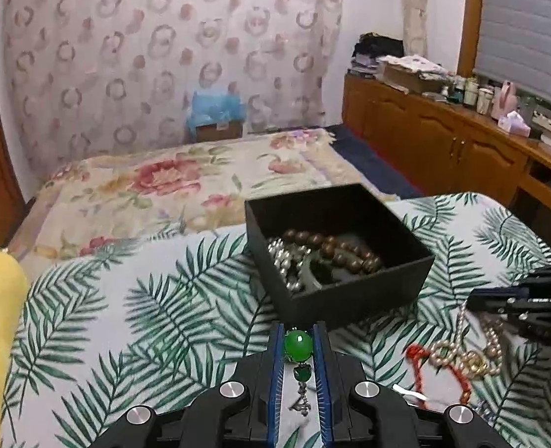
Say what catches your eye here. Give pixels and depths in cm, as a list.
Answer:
- black box [404, 282]: 22.6 cm
- green pendant [298, 345]: 11.1 cm

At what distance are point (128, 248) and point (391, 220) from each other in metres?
0.279

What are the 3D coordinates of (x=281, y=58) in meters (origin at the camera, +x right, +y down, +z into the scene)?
(0.021, -1.143, 1.886)

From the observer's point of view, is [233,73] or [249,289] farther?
[233,73]

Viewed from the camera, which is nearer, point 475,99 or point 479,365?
point 479,365

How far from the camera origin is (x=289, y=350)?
112 millimetres

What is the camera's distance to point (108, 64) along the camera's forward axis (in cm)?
151.8

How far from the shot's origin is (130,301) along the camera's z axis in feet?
0.839

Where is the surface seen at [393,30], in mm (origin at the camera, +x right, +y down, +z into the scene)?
(882, -1558, 1925)

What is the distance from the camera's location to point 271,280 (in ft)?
0.784

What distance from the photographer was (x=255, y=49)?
5.963 ft

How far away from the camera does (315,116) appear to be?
2165 mm

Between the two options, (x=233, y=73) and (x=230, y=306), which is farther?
(x=233, y=73)

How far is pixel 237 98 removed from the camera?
194.8 centimetres

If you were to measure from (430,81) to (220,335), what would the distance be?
5.940ft

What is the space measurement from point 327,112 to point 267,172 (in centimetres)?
137.6

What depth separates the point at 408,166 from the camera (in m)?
1.704

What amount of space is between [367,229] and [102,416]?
302 mm
